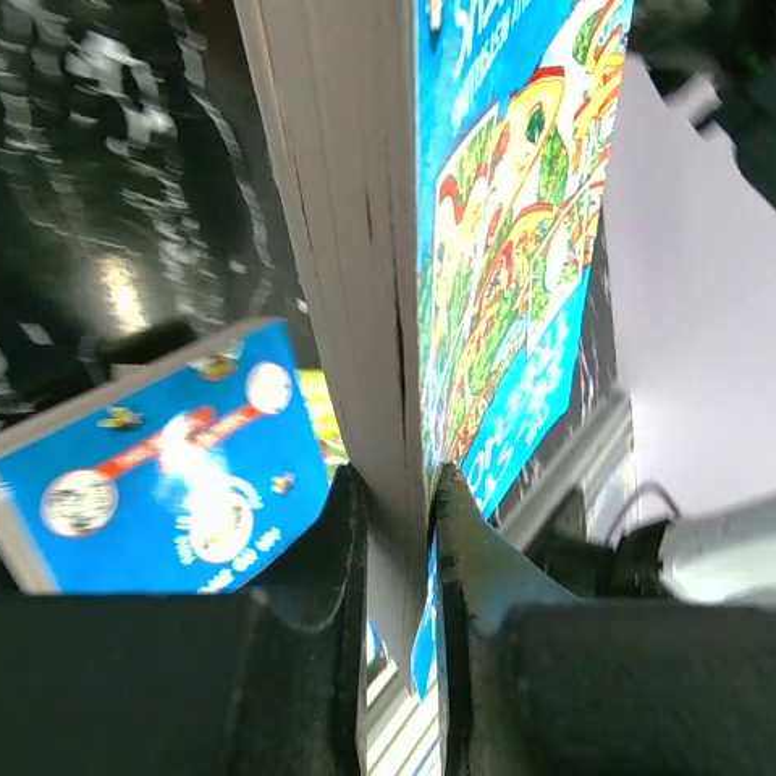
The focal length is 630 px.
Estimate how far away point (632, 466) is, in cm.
88.1
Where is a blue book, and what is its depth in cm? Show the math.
Pixel: (175, 477)
Edge pixels: (5, 562), (309, 422)
Size in pixels = sqrt((309 - 5)^2 + (562 - 422)^2) = 335 px
Real size ≈ 13.2 cm
Distance = focal length * real size / size in pixels = 630 * 13.2 / 335 = 24.8 cm
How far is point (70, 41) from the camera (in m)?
0.244
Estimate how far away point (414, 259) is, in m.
0.085
